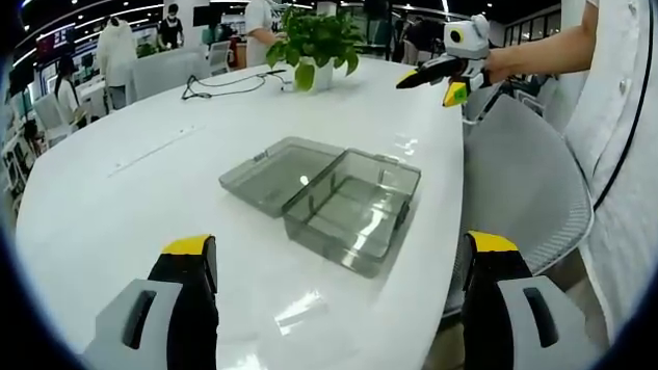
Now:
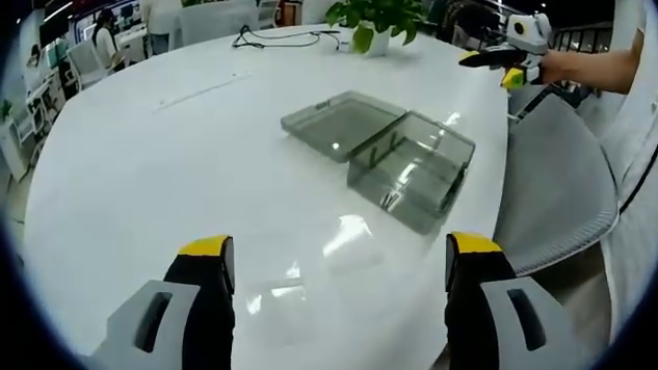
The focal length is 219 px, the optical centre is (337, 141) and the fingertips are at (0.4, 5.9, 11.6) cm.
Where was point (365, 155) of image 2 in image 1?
[299, 207]
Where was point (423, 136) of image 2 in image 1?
[366, 172]
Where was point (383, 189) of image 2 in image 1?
[325, 237]
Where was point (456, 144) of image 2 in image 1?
[401, 175]
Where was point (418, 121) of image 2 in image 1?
[357, 157]
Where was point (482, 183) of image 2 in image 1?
[436, 208]
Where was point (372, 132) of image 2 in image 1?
[308, 180]
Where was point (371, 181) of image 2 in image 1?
[312, 230]
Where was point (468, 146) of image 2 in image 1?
[413, 174]
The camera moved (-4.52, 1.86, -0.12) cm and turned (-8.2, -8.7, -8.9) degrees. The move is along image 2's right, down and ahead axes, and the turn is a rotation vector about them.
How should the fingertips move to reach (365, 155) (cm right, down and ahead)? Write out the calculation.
Same point in image 1: (299, 207)
Lens distortion: small
With the camera's turn undone = (299, 207) rotated by (8.2, 8.7, 8.9) degrees = (326, 169)
Disparity in x = 326 - 365 = -39 px
Pixels from centre = 326 - 337 = -11 px
Depth = (focal length * move right - pixels from centre * move ahead) / disparity = (219 * (-4.52) - (-11) * (-0.12)) / (-39) = (-989.88 - 1.32) / (-39) = -991.2 / (-39) = 25.4 cm
Right of the camera = (x - centre x) * depth / focal length = (365 - 337) * 25.4 / 219 = 3.2 cm
Down from the camera = (y - centre y) * depth / focal length = (155 - 141) * 25.4 / 219 = 1.6 cm
From the fingertips = (right, down, depth) - fingertips = (3.2, 1.6, 25.4) - (0.4, 5.9, 11.6) = (2.8, -4.3, 13.8) cm
Between the fingers? no
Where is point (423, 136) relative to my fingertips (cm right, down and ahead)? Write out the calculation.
Same point in image 1: (366, 172)
Lens distortion: too large to triangulate
Depth ≈ 32.1 cm
Right of the camera ≈ 13.3 cm
Down from the camera ≈ -0.7 cm
From the fingertips = (right, down, depth) - fingertips = (13.3, -0.7, 32.1) - (0.4, 5.9, 11.6) = (12.9, -6.6, 20.5) cm
Between the fingers? no
